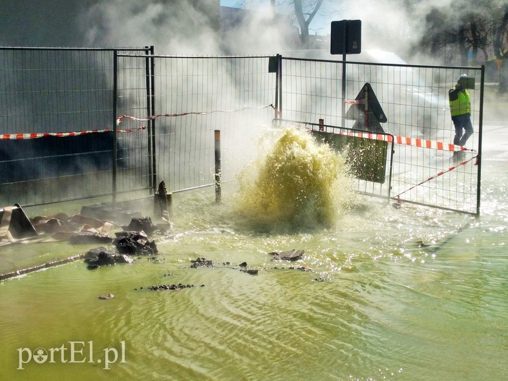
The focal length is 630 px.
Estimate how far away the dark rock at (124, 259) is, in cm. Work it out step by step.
Endpoints: (114, 258), (132, 259)
Actual size ≈ 19.5 cm
Apparent size = √((132 - 114)² + (259 - 258)²) = 18 px
Distance = focal length × actual size / apparent size = 630 × 19.5 / 18 = 682.5 cm
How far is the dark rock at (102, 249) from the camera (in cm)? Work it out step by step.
Endpoints: (84, 256), (114, 251)
Actual size ≈ 32.6 cm
Apparent size = √((114 - 84)² + (256 - 251)²) = 30 px
Distance = focal length × actual size / apparent size = 630 × 32.6 / 30 = 684.6 cm
